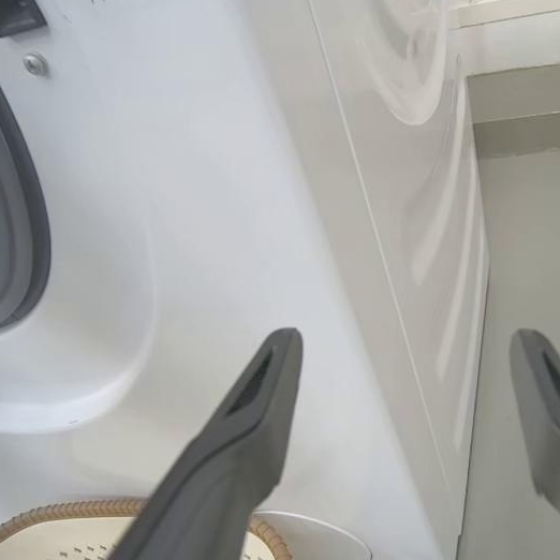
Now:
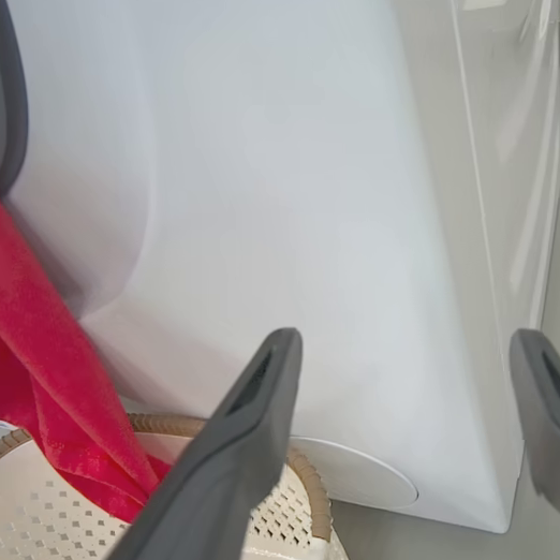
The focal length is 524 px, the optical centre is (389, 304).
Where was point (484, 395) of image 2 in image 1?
[415, 466]
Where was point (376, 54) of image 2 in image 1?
[313, 253]
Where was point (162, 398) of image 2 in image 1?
[144, 484]
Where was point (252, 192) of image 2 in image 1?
[230, 330]
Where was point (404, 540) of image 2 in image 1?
out of view
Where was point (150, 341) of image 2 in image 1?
[139, 437]
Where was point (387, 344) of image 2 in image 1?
[335, 432]
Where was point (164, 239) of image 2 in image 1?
[159, 361]
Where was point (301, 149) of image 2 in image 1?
[266, 304]
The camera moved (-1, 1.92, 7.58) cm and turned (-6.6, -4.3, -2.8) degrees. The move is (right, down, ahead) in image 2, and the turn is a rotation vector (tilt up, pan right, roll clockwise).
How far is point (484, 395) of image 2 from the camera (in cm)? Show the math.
In image 1: (415, 466)
Lens distortion: small
With the camera's turn undone = (415, 466) rotated by (6.6, 4.3, 2.8) degrees = (447, 405)
Disparity in x = 447 − 484 = -37 px
Pixels from centre = 447 − 389 = 58 px
Depth = (focal length × move right − pixels from centre × move ahead) / disparity = (524 × (-1) − 58 × 7.58) / (-37) = (-524 − 439.64) / (-37) = -963.64 / (-37) = 26.0 cm
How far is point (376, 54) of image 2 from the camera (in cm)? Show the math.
In image 1: (313, 253)
Lens distortion: small
With the camera's turn undone = (313, 253) rotated by (6.6, 4.3, 2.8) degrees = (356, 189)
Disparity in y = 189 − 54 = 135 px
Pixels from centre = 189 − 304 = -115 px
Depth = (focal length × move down − pixels from centre × move ahead) / disparity = (524 × 1.92 − (-115) × 7.58) / 135 = (1006.08 − (-871.7)) / 135 = 1877.78 / 135 = 13.9 cm
